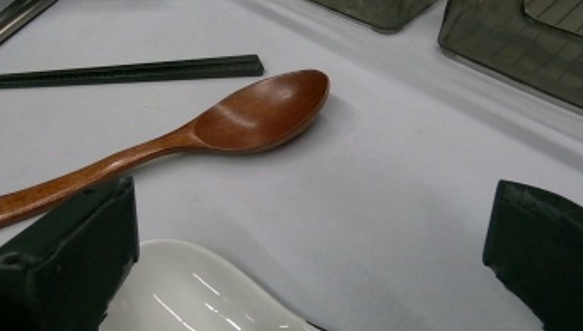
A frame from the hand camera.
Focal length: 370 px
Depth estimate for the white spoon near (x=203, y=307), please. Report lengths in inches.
4.7
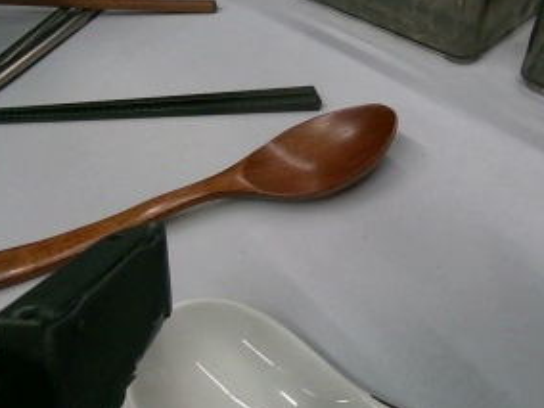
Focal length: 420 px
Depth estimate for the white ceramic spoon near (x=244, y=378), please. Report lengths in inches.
4.7
